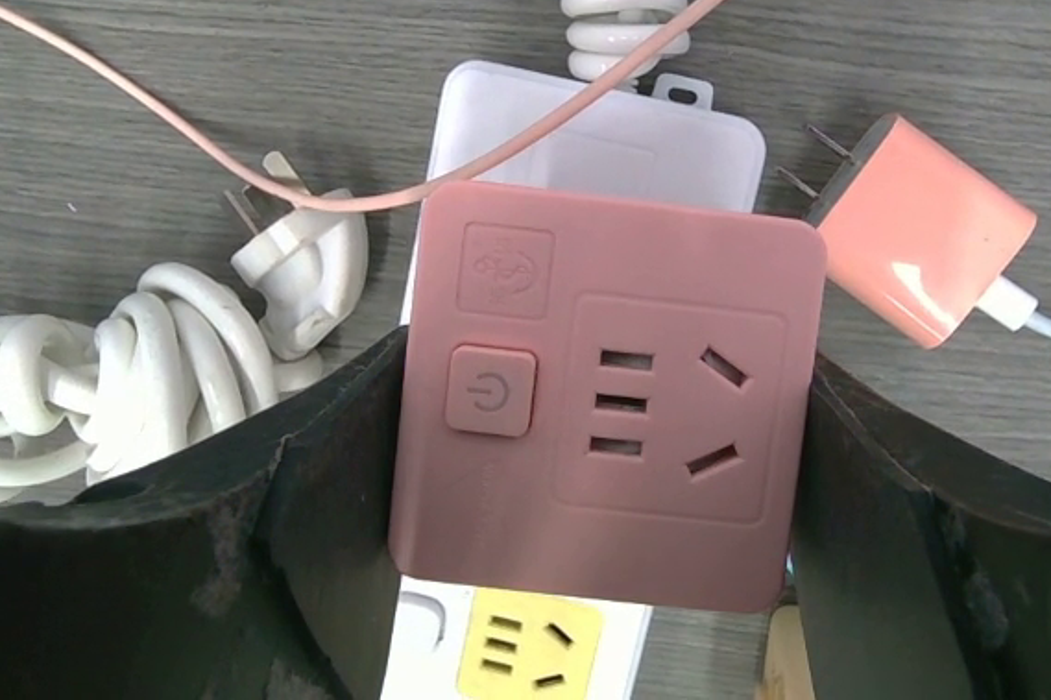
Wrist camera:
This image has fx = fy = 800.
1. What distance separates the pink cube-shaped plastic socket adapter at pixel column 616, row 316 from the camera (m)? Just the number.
0.112
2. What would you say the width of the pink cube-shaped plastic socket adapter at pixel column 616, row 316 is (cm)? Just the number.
5.7
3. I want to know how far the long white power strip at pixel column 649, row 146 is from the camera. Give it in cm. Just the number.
18.8
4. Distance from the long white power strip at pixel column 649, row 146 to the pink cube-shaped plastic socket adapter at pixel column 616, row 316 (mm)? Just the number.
83
